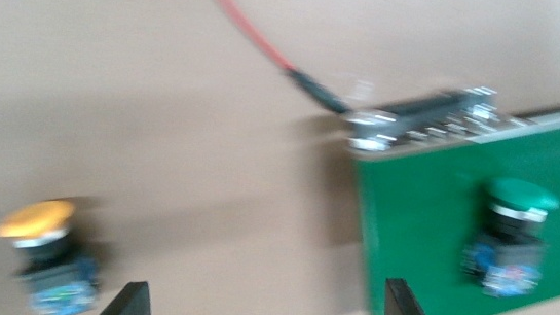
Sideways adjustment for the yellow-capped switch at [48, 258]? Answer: left by 15.8 cm
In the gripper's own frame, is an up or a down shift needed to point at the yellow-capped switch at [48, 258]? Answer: down
